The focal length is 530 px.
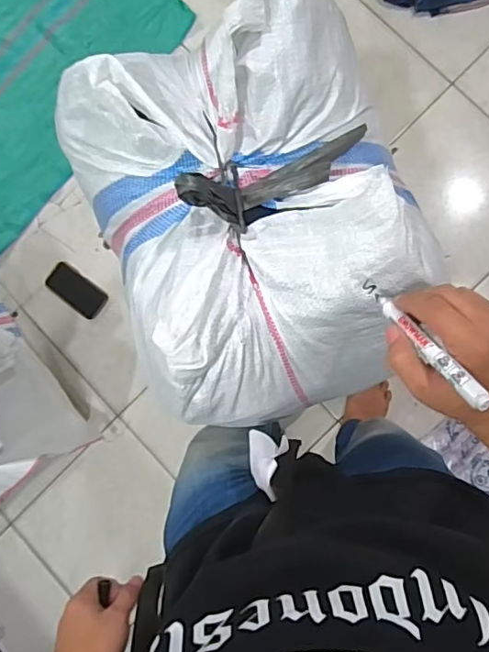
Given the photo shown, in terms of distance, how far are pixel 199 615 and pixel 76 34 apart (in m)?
1.56

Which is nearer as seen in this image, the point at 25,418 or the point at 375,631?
the point at 375,631

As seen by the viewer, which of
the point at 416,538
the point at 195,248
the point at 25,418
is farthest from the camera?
the point at 25,418

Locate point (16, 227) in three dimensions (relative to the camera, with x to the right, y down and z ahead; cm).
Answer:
(-61.3, -27.5, 151.6)

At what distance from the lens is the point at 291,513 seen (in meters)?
0.42

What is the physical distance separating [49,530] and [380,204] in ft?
4.57

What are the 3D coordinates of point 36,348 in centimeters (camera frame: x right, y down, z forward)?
(-54.1, 5.4, 148.8)

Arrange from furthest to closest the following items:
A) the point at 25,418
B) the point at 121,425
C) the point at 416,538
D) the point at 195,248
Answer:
the point at 121,425, the point at 25,418, the point at 195,248, the point at 416,538

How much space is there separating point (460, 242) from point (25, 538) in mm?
1366

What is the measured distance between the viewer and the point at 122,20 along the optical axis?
144.4 centimetres

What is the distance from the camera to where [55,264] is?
1.50 m

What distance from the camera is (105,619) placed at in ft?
1.80

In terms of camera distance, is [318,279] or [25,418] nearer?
[318,279]

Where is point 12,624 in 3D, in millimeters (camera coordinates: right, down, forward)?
(-605, 788, 1557)

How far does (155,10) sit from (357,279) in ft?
4.29

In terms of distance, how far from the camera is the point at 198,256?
1.638ft

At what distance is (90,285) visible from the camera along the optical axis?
1.49 meters

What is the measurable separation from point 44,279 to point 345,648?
4.511 feet

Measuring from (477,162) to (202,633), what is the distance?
4.149 ft

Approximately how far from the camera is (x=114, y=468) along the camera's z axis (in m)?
1.47

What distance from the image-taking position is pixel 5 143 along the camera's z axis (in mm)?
1533

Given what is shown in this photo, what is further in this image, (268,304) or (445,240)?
(445,240)

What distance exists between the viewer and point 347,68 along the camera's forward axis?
534 millimetres
